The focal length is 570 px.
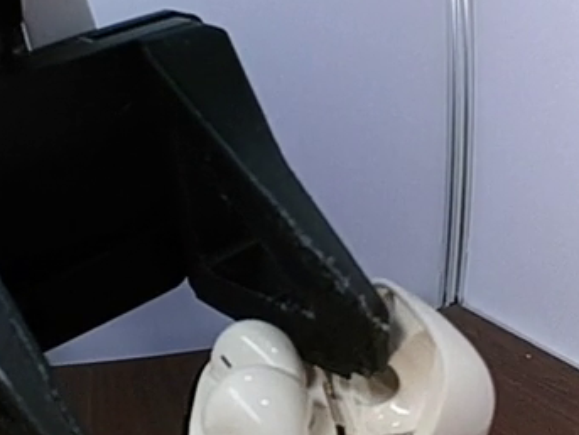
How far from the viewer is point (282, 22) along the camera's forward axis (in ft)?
2.49

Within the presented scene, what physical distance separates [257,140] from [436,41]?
83.6 centimetres

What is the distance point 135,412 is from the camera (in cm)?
58.4

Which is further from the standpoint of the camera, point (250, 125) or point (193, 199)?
point (193, 199)

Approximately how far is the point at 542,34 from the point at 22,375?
0.80 m

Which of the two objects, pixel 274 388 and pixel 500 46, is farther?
pixel 500 46

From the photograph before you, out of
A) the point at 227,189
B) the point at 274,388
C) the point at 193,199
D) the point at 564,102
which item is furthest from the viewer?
the point at 564,102

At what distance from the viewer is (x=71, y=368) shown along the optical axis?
67.2 centimetres

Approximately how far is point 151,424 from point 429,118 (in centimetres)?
61.1

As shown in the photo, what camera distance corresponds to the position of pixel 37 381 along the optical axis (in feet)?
0.21

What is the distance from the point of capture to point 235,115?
0.11 metres

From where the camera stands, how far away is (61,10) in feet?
0.40

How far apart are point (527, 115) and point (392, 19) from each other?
0.25 meters

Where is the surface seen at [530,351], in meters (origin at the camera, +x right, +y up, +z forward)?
(0.330, -0.186, 0.725)

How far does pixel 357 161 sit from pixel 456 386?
78.2 cm

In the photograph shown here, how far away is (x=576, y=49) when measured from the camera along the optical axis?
660 mm

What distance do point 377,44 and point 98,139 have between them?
2.494 ft

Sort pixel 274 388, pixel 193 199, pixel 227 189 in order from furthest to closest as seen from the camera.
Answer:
pixel 193 199 → pixel 227 189 → pixel 274 388

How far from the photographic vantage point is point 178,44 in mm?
116

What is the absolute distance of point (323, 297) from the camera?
89 mm

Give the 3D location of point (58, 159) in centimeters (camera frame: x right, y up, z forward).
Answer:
(-4.9, 1.2, 11.5)

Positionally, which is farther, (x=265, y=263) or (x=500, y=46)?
(x=500, y=46)

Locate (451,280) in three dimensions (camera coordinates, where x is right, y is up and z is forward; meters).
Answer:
(0.277, -0.110, 0.952)
